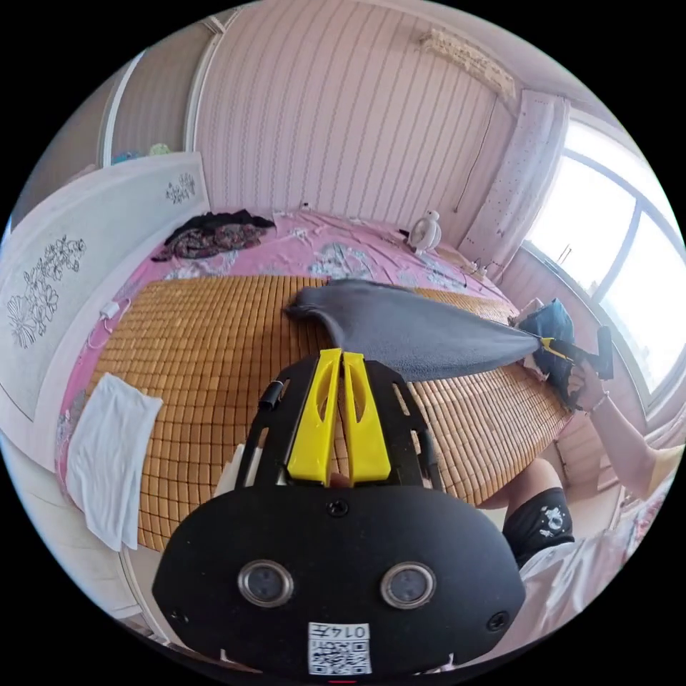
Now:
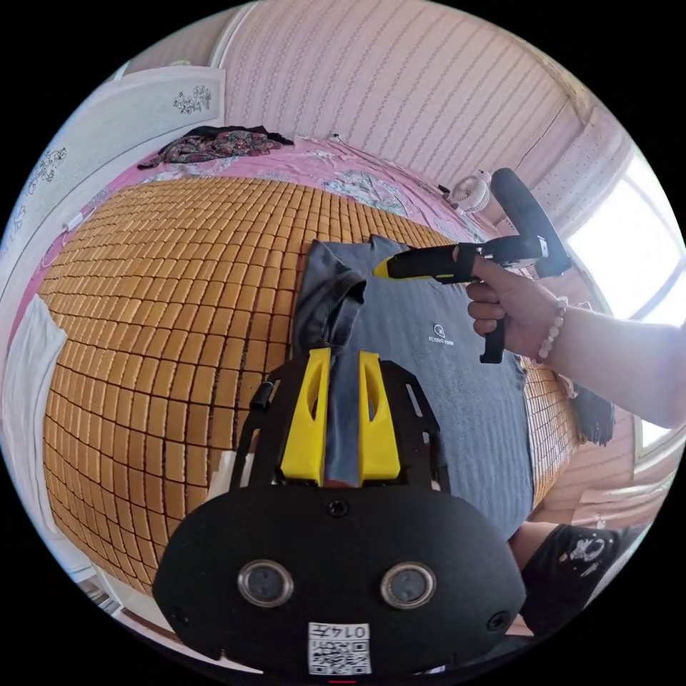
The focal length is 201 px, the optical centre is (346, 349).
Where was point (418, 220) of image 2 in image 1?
[382, 280]
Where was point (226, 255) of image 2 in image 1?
[264, 343]
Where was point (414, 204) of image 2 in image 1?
[378, 263]
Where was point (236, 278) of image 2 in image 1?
[275, 357]
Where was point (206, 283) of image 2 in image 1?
[259, 362]
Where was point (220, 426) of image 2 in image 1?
hidden
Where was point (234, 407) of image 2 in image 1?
hidden
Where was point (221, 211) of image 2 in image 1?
[247, 310]
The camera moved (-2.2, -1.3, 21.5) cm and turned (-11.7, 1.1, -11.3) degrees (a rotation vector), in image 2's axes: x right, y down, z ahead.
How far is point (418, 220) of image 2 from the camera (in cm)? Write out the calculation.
Same point in image 1: (382, 280)
Lens distortion: too large to triangulate
Depth by eye ≈ 55.3 cm
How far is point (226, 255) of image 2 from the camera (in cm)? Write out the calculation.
Same point in image 1: (264, 343)
Lens distortion: too large to triangulate
Depth by eye ≈ 24.7 cm
